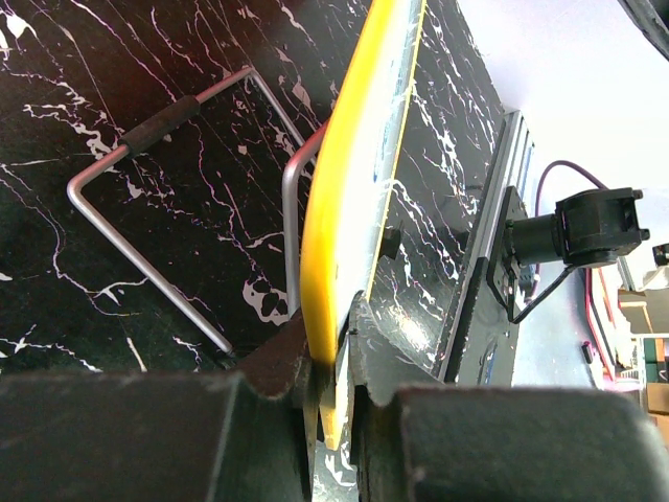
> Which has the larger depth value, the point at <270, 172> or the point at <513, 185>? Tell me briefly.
The point at <513, 185> is farther.
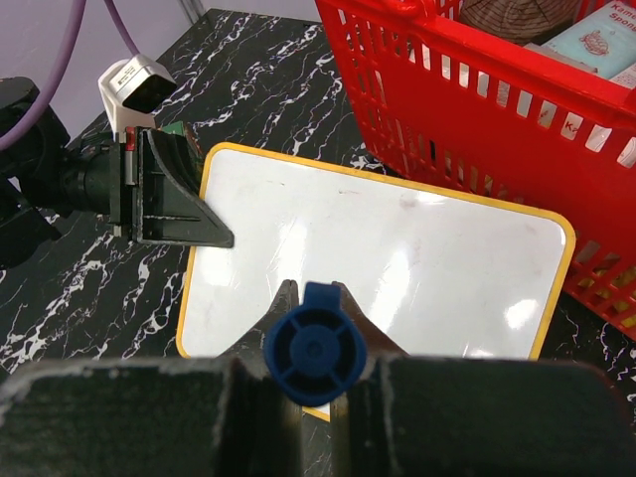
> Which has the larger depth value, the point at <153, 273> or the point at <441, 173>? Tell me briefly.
The point at <153, 273> is farther.
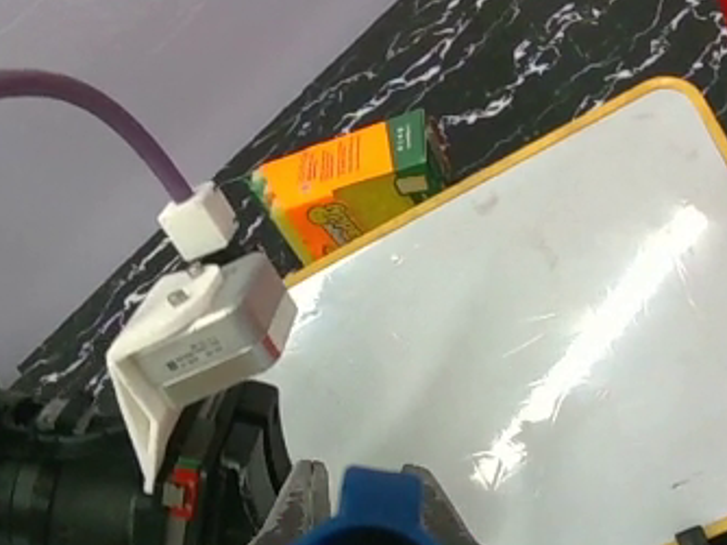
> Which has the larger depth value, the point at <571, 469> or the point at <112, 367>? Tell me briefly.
The point at <571, 469> is farther.
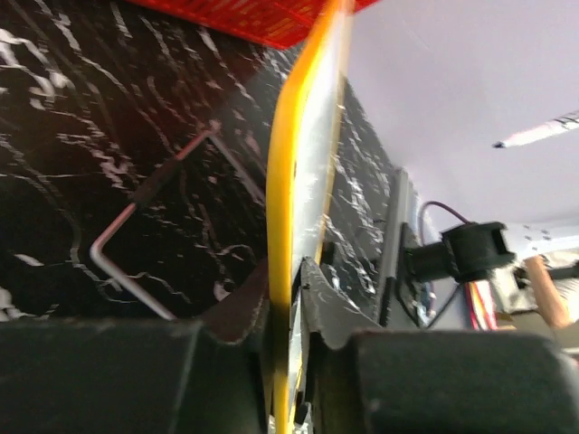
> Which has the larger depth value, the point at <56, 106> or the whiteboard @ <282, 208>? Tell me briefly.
The point at <56, 106> is farther.
